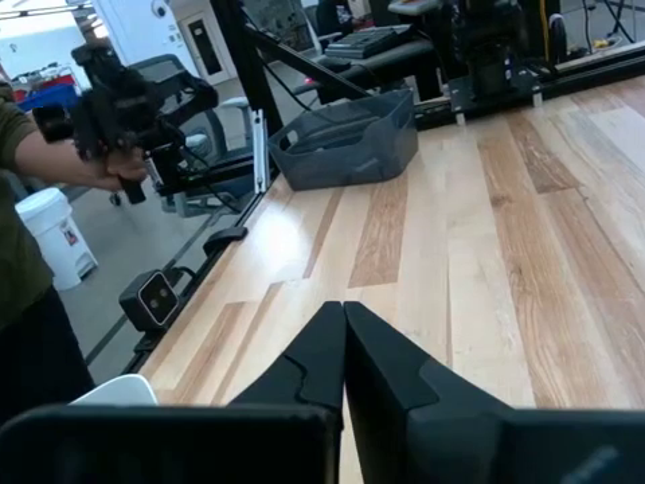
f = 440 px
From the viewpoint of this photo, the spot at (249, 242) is 55.6 cm away.
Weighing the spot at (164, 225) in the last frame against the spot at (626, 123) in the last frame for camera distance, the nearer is the spot at (626, 123) in the last frame.
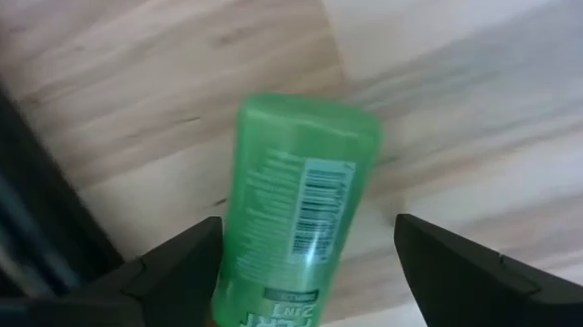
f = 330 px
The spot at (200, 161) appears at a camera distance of 11.8 cm.
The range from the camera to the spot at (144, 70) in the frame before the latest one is 206.9 cm.
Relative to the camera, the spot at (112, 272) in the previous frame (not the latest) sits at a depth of 281.0 cm.
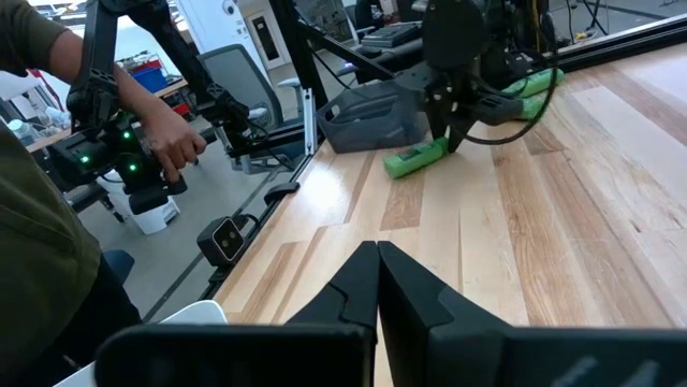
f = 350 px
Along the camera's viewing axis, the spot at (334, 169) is 60.4 cm out.
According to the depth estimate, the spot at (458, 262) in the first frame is 38.5 cm from the camera.
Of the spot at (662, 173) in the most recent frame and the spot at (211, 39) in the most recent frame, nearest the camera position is the spot at (662, 173) in the most recent frame.
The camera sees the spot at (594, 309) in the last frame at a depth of 23.8 cm.
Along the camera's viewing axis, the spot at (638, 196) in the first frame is 38.6 cm out.
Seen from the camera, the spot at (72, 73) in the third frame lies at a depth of 50.9 cm.
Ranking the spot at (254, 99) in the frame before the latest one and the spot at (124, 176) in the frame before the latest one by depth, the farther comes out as the spot at (124, 176) in the frame before the latest one.
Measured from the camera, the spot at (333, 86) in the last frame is 78.6 cm away.
